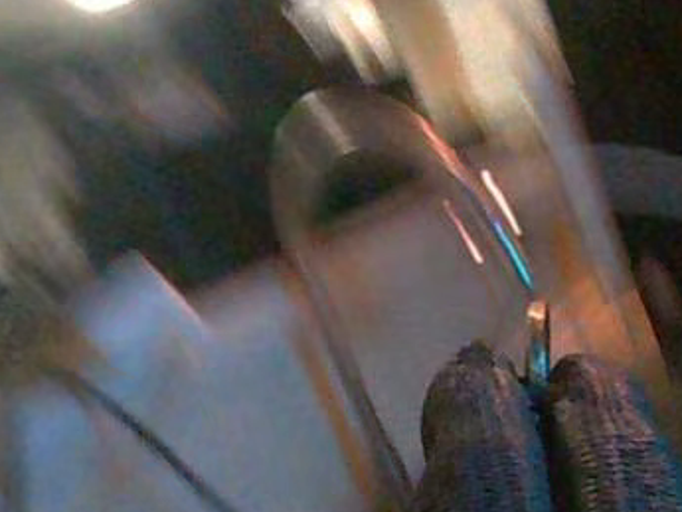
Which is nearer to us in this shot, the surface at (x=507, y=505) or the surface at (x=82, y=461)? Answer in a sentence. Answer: Of the surface at (x=507, y=505) and the surface at (x=82, y=461), nearest the camera position is the surface at (x=507, y=505).
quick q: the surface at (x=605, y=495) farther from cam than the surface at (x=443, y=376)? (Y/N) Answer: N
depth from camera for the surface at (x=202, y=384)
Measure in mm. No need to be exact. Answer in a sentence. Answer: Along the camera's viewing axis, the surface at (x=202, y=384) is 569 mm out.
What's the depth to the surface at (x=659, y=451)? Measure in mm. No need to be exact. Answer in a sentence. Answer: Looking through the camera, the surface at (x=659, y=451) is about 68 mm away.
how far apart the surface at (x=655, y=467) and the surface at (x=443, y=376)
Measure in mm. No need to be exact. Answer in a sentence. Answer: The vector from the surface at (x=655, y=467) to the surface at (x=443, y=376) has a length of 29 mm.
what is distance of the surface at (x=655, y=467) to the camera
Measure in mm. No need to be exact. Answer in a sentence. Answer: The image puts the surface at (x=655, y=467) at a depth of 66 mm.
